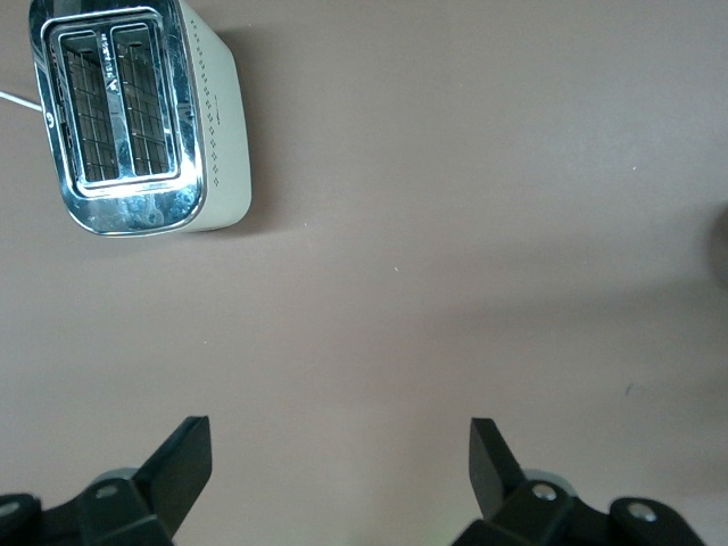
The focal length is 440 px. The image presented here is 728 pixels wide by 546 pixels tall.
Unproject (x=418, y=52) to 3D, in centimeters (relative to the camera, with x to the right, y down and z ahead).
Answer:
(6.6, -29.4, 57.4)

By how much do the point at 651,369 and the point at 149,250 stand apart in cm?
73.3

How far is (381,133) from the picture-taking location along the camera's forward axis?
590mm

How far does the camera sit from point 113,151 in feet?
1.532

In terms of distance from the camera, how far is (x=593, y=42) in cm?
56.4

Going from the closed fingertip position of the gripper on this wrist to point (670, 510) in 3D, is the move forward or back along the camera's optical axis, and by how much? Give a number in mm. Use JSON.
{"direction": "back", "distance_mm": 67}

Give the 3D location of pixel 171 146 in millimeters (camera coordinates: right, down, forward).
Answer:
(-194, -130, 434)

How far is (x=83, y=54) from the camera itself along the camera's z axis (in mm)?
449

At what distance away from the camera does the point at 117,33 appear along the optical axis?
42.3 cm

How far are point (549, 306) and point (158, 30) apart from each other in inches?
22.33

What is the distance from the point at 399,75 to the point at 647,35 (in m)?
0.320

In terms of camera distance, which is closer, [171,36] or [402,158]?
[171,36]

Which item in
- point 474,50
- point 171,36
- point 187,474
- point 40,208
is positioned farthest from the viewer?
point 40,208

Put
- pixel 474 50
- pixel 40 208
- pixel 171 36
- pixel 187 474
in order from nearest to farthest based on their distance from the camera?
pixel 187 474 < pixel 171 36 < pixel 474 50 < pixel 40 208

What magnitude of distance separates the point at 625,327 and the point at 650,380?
88 mm

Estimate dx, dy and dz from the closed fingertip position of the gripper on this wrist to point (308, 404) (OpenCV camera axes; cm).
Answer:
(-7.6, 12.4, 48.5)

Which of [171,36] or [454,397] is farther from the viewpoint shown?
[454,397]

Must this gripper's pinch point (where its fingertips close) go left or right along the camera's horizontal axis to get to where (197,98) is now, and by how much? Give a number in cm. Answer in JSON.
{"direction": "left", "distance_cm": 15.8}

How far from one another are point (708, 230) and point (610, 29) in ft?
0.974

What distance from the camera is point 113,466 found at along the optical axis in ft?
2.221

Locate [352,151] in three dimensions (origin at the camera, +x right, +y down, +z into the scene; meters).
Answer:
(-0.021, -0.170, 0.595)

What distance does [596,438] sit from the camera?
0.638 m

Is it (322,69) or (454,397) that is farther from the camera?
(454,397)

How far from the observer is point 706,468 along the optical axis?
25.09 inches

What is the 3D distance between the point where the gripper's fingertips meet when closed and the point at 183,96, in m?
0.394

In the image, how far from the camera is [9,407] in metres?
0.670

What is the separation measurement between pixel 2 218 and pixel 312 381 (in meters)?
0.503
